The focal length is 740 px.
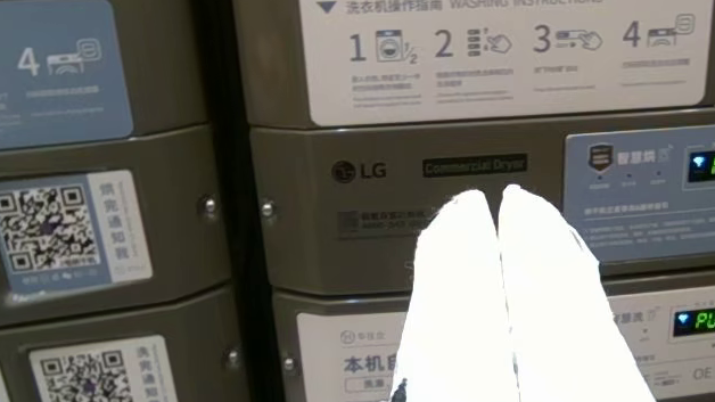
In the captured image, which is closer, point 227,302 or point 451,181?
point 451,181

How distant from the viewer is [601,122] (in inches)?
20.60

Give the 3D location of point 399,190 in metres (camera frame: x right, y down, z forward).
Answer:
(0.031, -0.007, 0.539)

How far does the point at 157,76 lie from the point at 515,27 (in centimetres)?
25.1

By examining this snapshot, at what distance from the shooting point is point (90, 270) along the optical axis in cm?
56.5

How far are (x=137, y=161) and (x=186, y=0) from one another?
118 mm

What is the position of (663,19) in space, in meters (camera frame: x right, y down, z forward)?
(0.213, -0.126, 0.502)

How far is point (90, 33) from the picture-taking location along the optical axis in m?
0.515

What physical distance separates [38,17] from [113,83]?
2.33 inches

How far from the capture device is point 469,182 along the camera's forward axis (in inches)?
21.00

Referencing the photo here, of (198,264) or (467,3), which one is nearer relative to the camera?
(467,3)

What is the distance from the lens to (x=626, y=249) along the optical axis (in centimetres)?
55.6

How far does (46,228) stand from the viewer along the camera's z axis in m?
0.551

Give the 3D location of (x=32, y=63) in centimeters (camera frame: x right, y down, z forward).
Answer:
(-21.2, -9.0, 51.4)

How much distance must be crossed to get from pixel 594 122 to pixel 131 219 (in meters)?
0.344

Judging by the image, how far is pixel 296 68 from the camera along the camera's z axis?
0.517 metres

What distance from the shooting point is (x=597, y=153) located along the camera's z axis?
53.0 centimetres

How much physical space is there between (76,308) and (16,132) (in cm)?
13.6

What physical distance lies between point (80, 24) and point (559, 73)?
0.323m

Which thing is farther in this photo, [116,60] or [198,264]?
[198,264]

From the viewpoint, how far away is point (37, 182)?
0.540 m
